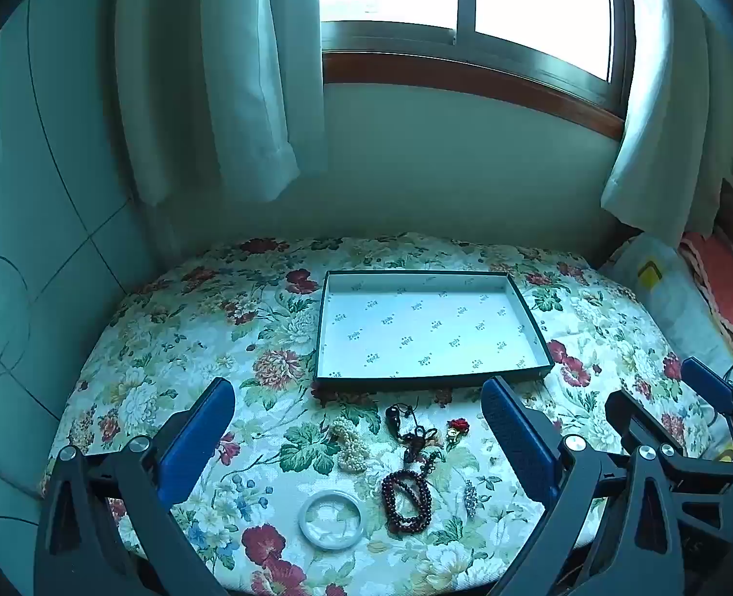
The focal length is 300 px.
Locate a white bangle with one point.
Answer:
(330, 517)

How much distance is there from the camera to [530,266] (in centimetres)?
62.0

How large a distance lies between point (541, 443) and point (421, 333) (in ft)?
1.227

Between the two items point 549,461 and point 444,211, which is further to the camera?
point 444,211

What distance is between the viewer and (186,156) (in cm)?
50.7

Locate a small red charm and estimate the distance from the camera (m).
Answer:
(457, 426), 0.326 m

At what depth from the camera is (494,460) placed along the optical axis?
29.4 centimetres

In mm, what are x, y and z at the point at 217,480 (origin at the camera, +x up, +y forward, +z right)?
(-210, 265, -169)

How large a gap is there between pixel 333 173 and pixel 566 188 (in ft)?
2.041

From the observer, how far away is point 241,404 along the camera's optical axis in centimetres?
34.4

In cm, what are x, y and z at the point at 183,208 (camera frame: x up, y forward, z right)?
(23.6, 65.3, -47.8)

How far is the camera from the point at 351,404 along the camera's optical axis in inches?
14.02

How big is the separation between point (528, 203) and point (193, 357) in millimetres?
823

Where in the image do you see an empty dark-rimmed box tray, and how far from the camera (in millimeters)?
(431, 379), 350 millimeters

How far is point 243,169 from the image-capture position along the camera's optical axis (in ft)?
1.373

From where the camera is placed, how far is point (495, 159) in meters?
0.609

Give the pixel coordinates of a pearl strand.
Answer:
[351,444]

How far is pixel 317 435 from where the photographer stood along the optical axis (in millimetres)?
322

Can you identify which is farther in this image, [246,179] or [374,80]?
[374,80]

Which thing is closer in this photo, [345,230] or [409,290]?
[409,290]

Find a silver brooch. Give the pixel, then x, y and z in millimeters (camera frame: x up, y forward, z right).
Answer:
(470, 497), at (-220, 261, 116)

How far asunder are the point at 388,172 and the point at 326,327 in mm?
393

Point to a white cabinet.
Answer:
[29, 226]
